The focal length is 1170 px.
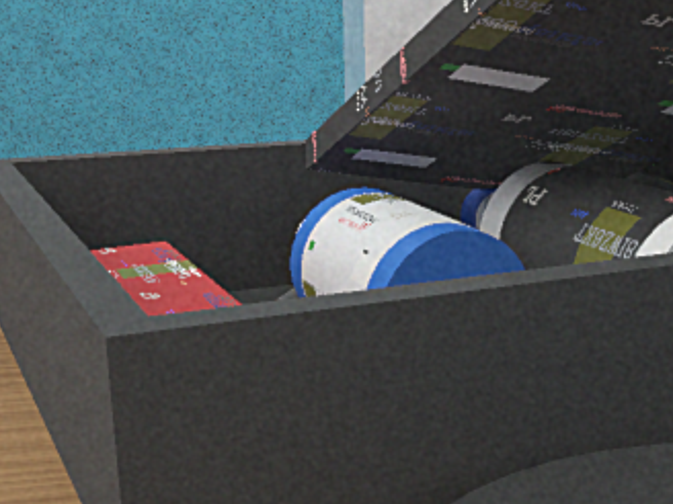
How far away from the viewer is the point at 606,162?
0.557 m

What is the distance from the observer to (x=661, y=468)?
1.090 ft

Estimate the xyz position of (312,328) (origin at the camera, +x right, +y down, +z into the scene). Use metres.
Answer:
(-0.006, 0.020, 0.305)

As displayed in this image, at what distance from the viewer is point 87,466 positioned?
0.344 metres

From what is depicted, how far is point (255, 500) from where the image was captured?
30.9 centimetres

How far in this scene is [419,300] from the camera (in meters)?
0.314

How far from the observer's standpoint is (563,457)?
0.344 m

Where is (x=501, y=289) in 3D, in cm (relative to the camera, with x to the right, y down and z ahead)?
(4.6, 1.0, 32.3)

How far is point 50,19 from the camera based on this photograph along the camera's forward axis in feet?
8.654

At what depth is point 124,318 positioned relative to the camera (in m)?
0.300

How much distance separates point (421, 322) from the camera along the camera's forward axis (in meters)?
0.316
